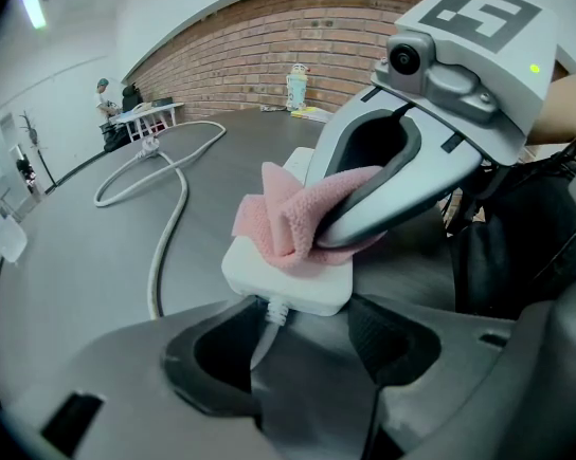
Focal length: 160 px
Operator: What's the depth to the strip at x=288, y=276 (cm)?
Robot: 9.6
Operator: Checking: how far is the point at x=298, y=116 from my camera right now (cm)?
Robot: 56.2
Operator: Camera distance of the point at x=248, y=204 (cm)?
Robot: 12.5
